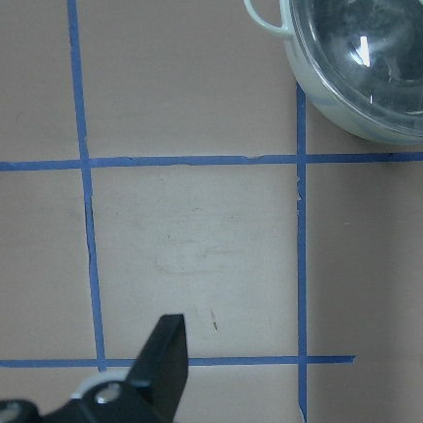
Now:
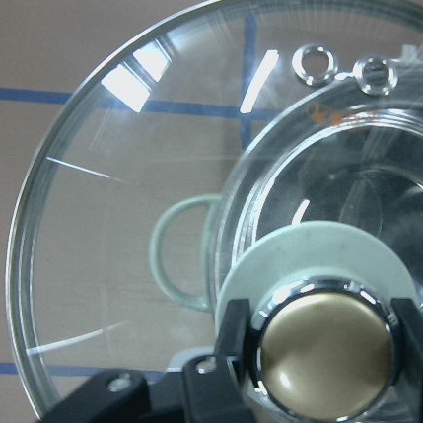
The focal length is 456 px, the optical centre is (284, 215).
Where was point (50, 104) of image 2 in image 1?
out of view
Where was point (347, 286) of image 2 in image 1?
out of view
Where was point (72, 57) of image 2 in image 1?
out of view
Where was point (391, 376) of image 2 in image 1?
out of view
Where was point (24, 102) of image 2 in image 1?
out of view
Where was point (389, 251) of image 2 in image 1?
out of view
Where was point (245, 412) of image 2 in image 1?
on the gripper
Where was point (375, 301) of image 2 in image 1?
out of view
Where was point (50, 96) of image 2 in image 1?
out of view
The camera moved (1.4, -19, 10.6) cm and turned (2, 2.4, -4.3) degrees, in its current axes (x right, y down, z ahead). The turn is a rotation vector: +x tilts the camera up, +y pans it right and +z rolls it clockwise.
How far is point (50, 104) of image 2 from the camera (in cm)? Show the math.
Same point in image 1: out of view, so can't triangulate
Estimated depth ≈ 38.4 cm
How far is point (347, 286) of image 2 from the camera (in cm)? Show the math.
Same point in image 1: out of view, so can't triangulate
Estimated depth ≈ 13.5 cm
